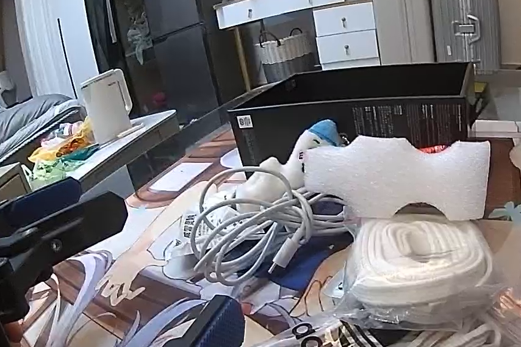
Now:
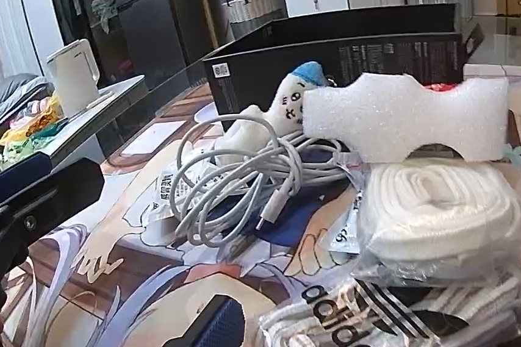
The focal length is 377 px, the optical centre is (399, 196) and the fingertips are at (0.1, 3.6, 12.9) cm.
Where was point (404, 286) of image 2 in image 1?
[381, 328]
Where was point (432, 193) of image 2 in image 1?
[413, 246]
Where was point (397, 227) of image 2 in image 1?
[376, 275]
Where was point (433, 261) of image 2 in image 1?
[406, 307]
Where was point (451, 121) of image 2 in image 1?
[436, 182]
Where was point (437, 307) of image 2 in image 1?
out of view
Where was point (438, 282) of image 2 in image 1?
[412, 326]
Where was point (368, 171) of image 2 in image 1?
[359, 224]
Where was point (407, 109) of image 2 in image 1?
[396, 170]
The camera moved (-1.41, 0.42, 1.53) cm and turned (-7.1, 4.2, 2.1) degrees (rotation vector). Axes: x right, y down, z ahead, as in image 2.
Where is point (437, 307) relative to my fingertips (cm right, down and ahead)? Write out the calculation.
Match in image 1: out of view, so can't triangulate
Depth ≈ 11.6 cm
Right of the camera = (x - centre x) * depth / focal length = (437 - 399) * 11.6 / 377 = 1.2 cm
Down from the camera = (y - centre y) * depth / focal length = (307 - 196) * 11.6 / 377 = 3.4 cm
Offset = (right, down, depth) - fingertips = (1.2, 3.4, 11.6) - (0.1, 3.6, 12.9) = (1.1, -0.2, -1.3) cm
Between the fingers? yes
